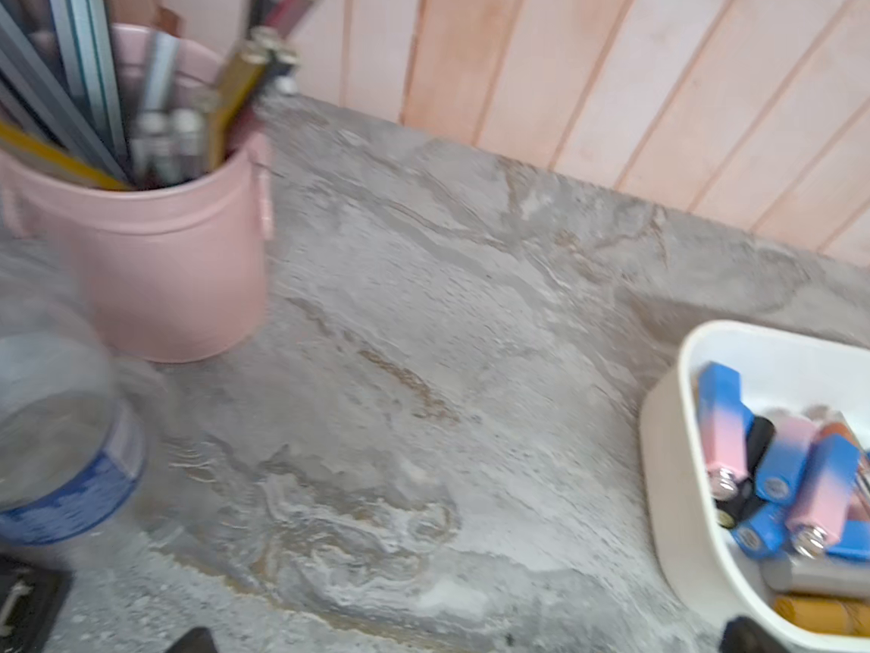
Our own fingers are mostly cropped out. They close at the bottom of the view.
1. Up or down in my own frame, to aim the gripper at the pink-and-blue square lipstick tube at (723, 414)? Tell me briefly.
It's down in the gripper's frame.
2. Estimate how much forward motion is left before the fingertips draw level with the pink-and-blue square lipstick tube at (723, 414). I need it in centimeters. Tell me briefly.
19.2 centimeters forward.
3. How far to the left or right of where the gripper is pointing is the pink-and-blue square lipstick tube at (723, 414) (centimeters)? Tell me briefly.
Close to 15.1 centimeters to the right.
